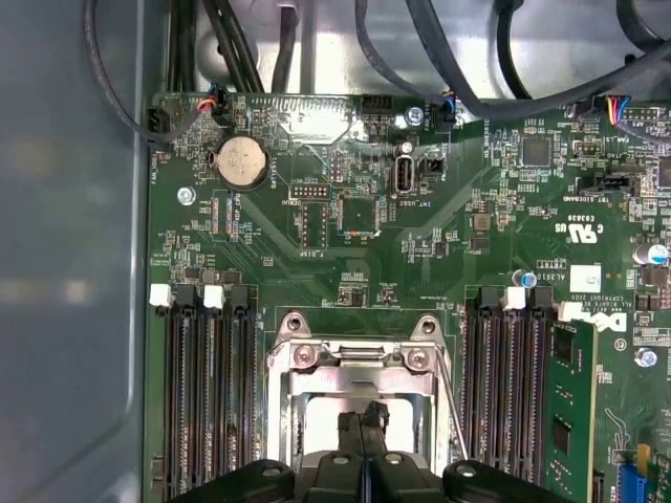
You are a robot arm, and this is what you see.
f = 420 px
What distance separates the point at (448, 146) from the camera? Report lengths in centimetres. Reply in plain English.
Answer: In camera coordinates, the point at (448, 146) has a depth of 17.4 cm.
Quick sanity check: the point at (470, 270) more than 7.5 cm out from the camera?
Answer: yes
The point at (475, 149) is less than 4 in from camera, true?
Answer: no
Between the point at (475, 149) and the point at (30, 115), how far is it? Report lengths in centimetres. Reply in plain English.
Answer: The actual distance between the point at (30, 115) and the point at (475, 149) is close to 15.5 cm.
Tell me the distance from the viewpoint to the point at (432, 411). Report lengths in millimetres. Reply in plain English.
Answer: The point at (432, 411) has a depth from the camera of 171 mm.
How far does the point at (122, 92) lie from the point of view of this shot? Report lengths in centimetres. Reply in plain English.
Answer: Relative to the camera, the point at (122, 92) sits at a depth of 15.7 cm.
